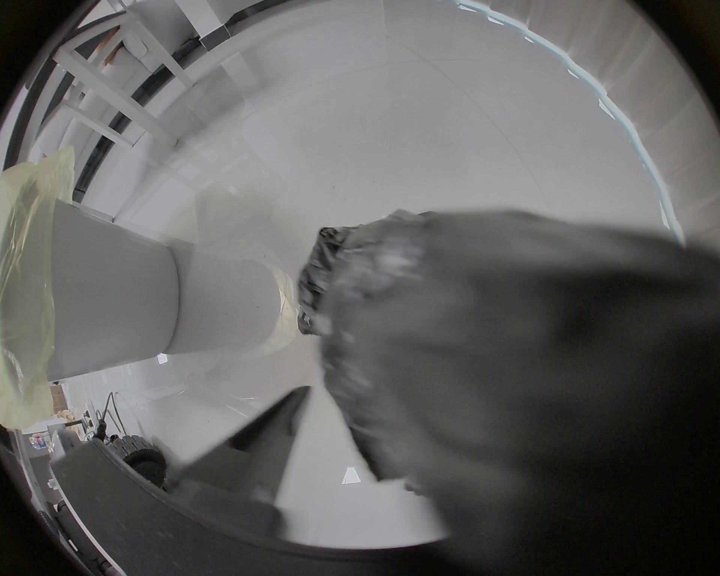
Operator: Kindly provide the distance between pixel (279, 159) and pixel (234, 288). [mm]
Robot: 216 mm.
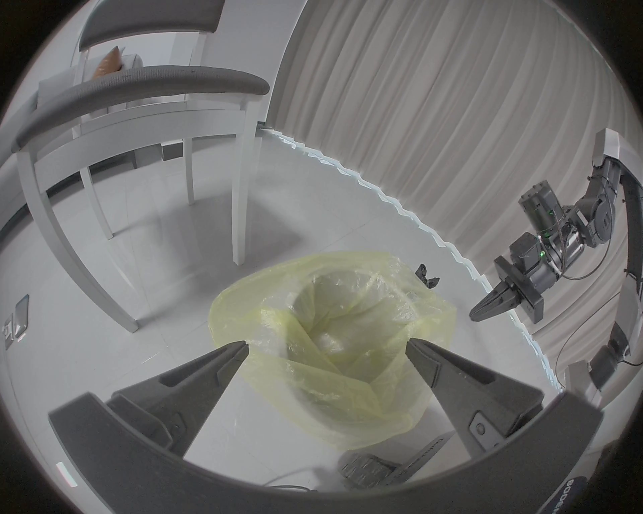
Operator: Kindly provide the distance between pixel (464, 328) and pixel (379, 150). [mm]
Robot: 1281 mm.
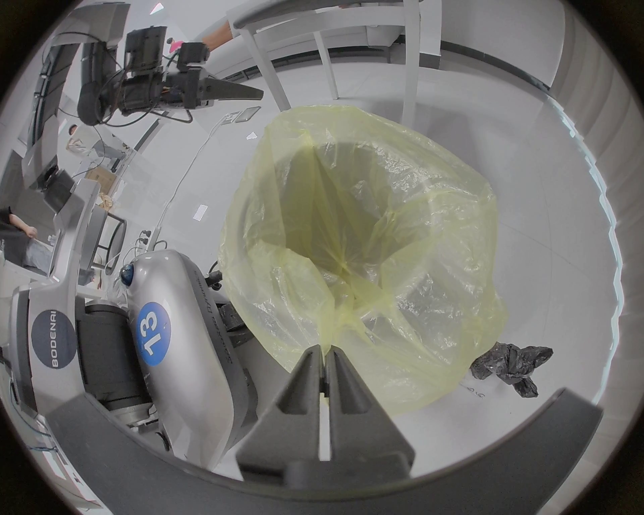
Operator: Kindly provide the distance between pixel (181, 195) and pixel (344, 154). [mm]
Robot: 893 mm.
